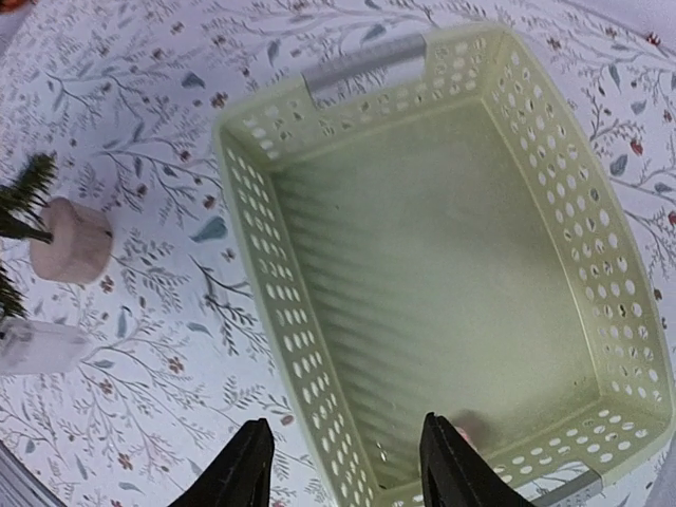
Viewed through the wrist-mounted camera, the grey handle at (x=324, y=74) is displaced vertically from the gripper's boresight by 9.9 cm up.
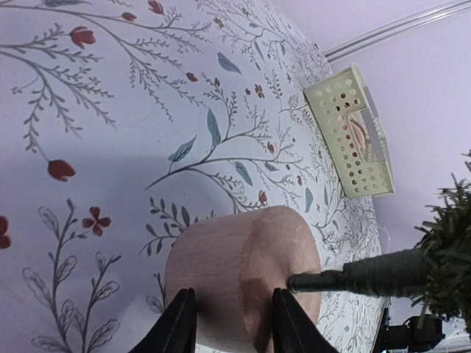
Viewed through the wrist-mounted camera, the basket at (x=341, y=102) is displaced vertically from the gripper's boresight by 3.8 cm up.
